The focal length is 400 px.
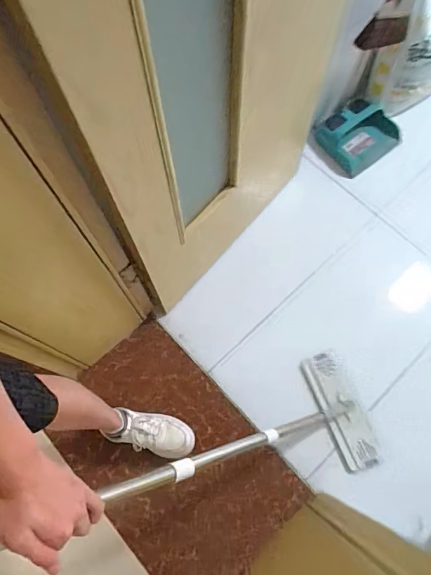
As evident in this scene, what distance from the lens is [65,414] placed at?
0.781 meters

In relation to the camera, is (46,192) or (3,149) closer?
(3,149)

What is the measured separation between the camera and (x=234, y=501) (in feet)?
3.474

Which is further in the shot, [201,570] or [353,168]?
[353,168]

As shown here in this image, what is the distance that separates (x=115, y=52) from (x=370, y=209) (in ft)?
3.081

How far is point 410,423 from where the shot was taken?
107.2cm

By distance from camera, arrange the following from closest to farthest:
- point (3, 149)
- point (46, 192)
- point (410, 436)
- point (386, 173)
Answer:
point (3, 149) → point (46, 192) → point (410, 436) → point (386, 173)

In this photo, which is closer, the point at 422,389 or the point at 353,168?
the point at 422,389

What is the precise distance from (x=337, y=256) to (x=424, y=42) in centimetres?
61.1

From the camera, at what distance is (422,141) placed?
4.276 ft

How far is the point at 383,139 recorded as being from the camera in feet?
4.275

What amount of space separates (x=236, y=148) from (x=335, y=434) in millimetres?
767

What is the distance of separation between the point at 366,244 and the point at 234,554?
0.939 metres

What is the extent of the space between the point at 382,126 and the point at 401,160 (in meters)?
0.128

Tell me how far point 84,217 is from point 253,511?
857mm

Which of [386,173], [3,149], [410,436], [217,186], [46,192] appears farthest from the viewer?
[386,173]

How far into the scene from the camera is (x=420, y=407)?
1.075 meters

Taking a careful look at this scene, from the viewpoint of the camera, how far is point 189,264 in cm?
110.5

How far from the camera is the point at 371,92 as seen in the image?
1.259 metres

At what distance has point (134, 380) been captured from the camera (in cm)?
115.8

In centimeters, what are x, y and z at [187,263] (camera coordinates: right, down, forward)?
(-7.6, -6.7, 109.4)

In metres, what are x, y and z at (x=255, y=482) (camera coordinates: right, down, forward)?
(0.107, 0.524, 1.069)

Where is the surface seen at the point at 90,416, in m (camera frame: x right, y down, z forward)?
(-0.268, 0.277, 0.855)
